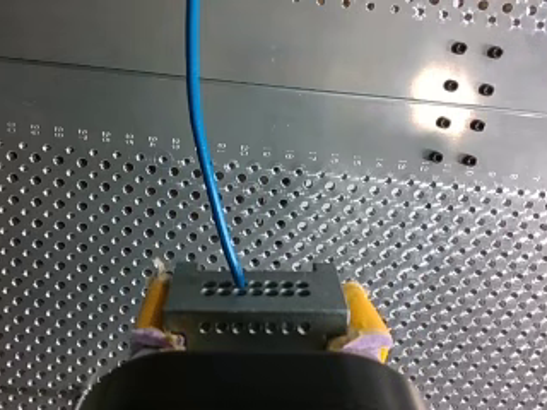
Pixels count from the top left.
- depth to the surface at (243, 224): 18.4 inches
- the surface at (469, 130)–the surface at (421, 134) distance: 1.6 inches
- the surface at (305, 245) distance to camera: 18.8 inches
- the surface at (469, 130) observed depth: 17.9 inches
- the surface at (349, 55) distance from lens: 17.0 inches
